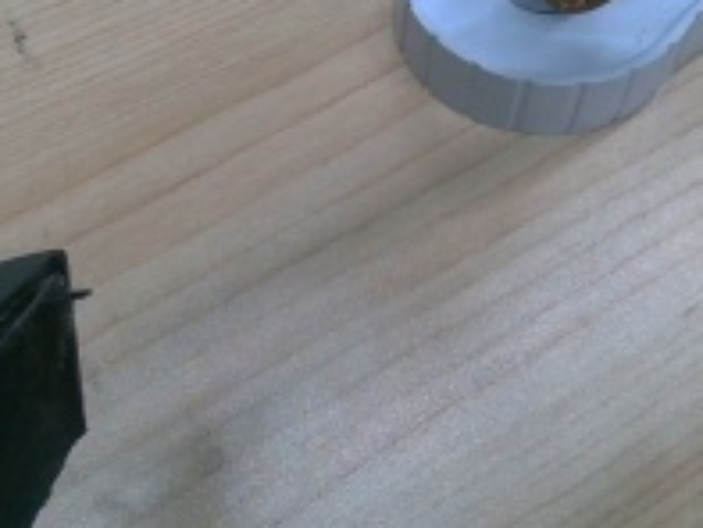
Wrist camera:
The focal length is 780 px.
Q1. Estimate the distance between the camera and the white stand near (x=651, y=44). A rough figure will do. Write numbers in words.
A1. Fourteen centimetres.

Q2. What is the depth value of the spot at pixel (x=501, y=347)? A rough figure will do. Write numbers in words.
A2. Thirteen centimetres.

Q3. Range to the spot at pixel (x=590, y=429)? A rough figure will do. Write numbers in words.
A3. Thirteen centimetres.

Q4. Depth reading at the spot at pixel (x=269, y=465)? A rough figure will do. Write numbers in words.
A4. Thirteen centimetres.

